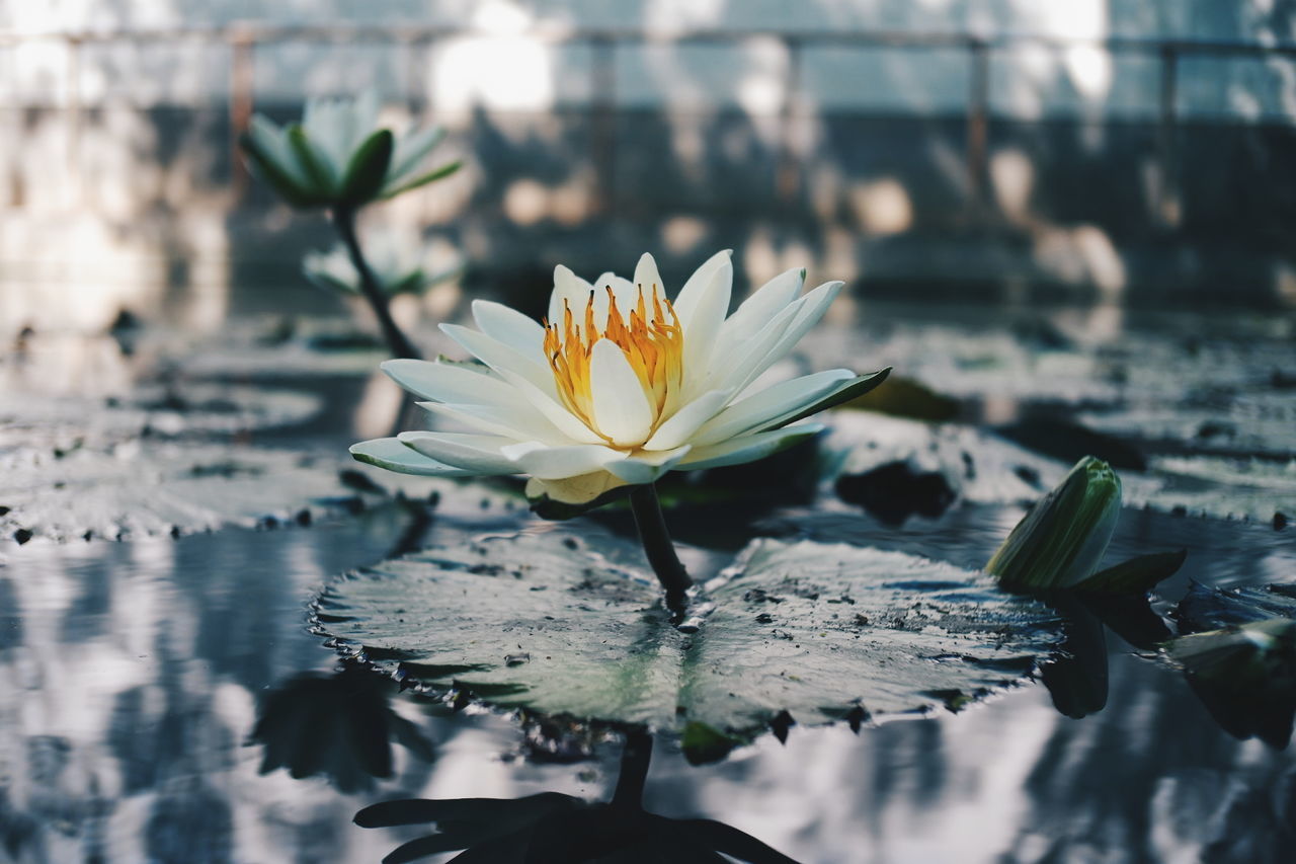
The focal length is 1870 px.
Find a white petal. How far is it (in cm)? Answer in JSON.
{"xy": [770, 405], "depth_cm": 45.4}
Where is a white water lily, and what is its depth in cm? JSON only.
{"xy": [620, 384], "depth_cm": 43.5}
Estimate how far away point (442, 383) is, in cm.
46.9
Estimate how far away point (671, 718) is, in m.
0.425
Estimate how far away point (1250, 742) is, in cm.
42.8
